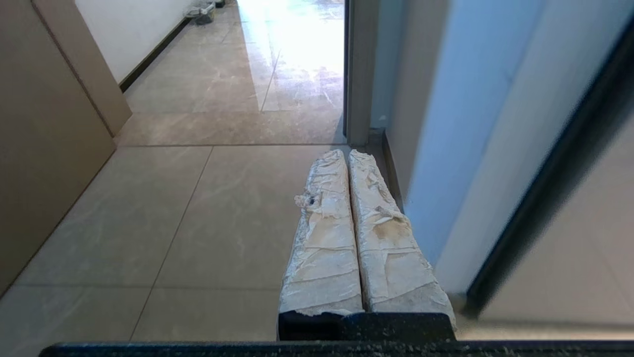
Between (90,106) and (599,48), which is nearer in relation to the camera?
(599,48)

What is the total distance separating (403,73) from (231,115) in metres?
0.835

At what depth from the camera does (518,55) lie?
0.373 metres

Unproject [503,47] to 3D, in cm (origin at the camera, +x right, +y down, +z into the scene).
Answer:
(23.6, -16.7, 40.2)

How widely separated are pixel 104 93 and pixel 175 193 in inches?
23.19

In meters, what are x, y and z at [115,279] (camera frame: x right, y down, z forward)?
(-0.564, 0.278, 0.884)

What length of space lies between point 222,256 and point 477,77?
781 mm

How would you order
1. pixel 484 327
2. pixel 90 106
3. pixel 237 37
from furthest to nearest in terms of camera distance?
pixel 237 37 → pixel 90 106 → pixel 484 327

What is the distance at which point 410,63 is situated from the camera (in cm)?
85.2

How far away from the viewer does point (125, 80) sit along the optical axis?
1.693 m

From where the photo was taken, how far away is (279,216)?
3.355 ft

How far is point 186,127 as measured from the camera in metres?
1.408

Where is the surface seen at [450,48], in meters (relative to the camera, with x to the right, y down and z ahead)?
(0.239, -0.237, 0.574)

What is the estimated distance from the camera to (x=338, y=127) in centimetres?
136.2

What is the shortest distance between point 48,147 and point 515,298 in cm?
135.8

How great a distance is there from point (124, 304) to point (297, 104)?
104.6cm

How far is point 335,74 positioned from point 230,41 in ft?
2.786

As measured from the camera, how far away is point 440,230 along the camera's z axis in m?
0.648

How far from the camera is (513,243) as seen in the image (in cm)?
56.8

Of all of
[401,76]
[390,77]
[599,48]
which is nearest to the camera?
[599,48]

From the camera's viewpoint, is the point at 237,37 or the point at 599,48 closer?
the point at 599,48

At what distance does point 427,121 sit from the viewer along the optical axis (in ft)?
2.371

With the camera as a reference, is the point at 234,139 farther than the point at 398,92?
Yes
